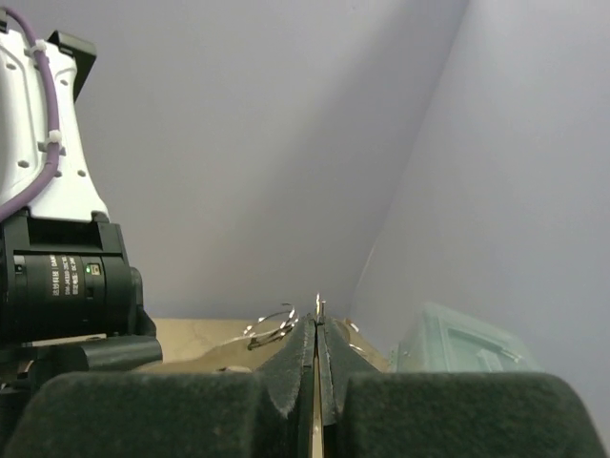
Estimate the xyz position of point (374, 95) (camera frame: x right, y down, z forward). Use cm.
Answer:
(15.6, -29.9, 92.9)

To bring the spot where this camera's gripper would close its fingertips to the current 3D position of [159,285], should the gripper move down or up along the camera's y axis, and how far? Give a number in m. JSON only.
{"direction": "down", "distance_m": 0.076}

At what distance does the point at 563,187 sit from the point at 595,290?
188 mm

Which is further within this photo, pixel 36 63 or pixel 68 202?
pixel 36 63

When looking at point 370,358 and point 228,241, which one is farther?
point 370,358

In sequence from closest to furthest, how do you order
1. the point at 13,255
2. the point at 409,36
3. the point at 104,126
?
the point at 13,255 → the point at 104,126 → the point at 409,36

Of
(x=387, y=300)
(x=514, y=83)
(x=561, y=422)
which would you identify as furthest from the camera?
(x=387, y=300)

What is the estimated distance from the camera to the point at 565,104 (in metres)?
0.74

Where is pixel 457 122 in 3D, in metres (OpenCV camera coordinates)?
(0.351, -0.244, 0.936)

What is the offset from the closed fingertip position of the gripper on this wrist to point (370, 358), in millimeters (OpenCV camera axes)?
(149, 263, 808)

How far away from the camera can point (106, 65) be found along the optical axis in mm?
661

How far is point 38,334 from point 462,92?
945 millimetres

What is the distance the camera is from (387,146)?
3.281 ft

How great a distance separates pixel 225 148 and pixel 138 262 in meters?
0.28

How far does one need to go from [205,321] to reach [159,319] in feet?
0.30

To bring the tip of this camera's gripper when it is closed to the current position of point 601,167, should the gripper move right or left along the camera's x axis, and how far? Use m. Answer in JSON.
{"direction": "right", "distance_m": 0.498}

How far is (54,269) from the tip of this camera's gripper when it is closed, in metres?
0.17

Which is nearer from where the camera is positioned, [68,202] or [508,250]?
[68,202]

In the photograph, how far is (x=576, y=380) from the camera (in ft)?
2.16

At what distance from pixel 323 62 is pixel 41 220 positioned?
2.301 ft

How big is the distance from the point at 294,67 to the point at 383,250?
1.650ft

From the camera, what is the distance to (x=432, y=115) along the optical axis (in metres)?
1.00

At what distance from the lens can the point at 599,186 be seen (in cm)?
67.3

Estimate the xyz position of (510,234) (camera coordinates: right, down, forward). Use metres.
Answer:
(0.402, 0.010, 0.790)

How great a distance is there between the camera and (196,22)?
701 mm

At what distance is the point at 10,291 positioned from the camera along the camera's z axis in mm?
218

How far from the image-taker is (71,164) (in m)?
0.29
